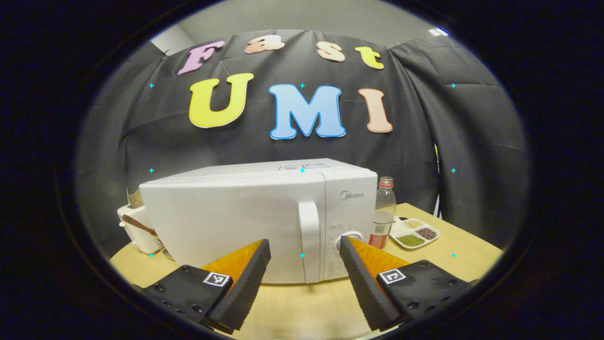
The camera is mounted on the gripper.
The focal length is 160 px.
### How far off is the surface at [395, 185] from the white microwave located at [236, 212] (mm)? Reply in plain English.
Looks like 798 millimetres.

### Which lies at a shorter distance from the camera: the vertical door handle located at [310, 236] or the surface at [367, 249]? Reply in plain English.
That would be the surface at [367, 249].

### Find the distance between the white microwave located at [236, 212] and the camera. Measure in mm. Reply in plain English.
Estimated at 183 millimetres.

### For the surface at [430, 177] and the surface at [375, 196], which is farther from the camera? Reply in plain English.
I think the surface at [430, 177].

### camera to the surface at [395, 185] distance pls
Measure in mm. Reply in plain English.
It's about 713 millimetres away.

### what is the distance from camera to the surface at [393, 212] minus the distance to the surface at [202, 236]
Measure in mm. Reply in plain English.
Estimated 92 millimetres.

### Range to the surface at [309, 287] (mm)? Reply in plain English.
Maybe 227 millimetres.

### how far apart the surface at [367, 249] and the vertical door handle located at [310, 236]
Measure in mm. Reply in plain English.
It comes to 83 millimetres.

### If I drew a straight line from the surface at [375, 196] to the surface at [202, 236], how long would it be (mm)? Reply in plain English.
~278 millimetres

